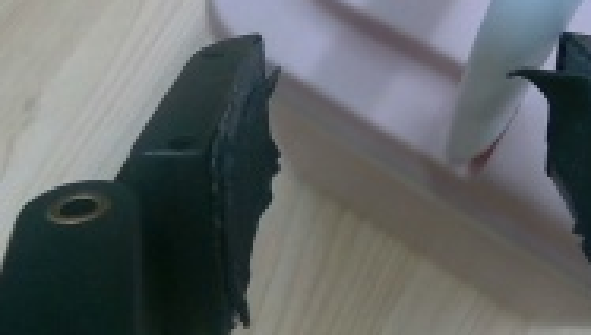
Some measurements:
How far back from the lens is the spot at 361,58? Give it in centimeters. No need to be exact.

roughly 17 centimeters

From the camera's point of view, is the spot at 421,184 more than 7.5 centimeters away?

yes

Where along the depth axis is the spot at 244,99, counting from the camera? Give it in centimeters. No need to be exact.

roughly 10 centimeters

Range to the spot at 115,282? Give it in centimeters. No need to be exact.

roughly 7 centimeters

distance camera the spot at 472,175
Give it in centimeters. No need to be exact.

roughly 16 centimeters

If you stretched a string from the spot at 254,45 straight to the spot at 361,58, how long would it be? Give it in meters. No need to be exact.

roughly 0.06 meters

